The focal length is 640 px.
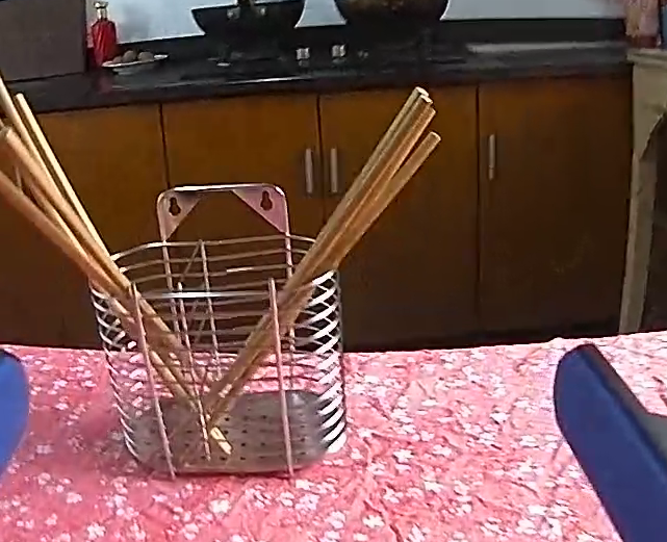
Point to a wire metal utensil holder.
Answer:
[231, 359]

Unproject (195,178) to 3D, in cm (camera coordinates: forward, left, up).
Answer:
(151.5, 33.5, 22.2)

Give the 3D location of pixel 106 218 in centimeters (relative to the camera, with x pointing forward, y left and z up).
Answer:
(155.6, 57.6, 12.4)

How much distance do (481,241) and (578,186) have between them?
0.284 m

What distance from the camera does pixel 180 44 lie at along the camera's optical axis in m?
1.924

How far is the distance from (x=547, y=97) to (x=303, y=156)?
607 millimetres

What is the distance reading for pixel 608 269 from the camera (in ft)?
5.268

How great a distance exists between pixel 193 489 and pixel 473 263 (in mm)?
1306

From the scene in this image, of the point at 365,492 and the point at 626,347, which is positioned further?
the point at 626,347

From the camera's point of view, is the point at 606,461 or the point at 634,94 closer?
the point at 606,461

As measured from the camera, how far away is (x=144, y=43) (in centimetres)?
192.7

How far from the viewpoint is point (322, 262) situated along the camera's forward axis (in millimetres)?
364

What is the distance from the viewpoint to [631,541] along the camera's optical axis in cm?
8.4

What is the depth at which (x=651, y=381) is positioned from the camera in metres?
0.455

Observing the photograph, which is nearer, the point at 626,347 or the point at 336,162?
the point at 626,347

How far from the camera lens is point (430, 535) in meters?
0.337

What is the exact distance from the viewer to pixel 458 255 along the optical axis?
1.591 meters

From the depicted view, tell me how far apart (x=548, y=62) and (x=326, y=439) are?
4.362 ft
